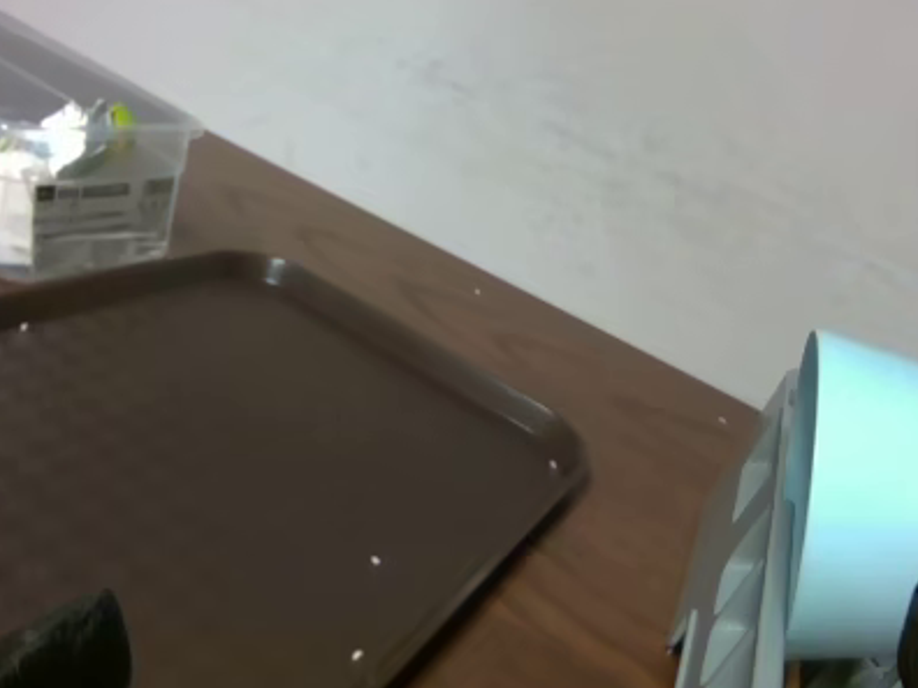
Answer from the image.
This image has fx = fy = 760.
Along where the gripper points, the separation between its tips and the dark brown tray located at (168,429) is 25.4 cm.
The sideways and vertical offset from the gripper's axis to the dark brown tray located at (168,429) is 17.6 cm to the left and 10.7 cm down.
